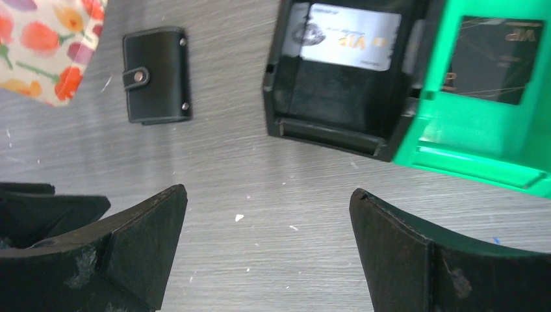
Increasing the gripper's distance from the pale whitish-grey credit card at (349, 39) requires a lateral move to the left.
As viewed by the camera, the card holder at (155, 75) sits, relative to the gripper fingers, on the left.
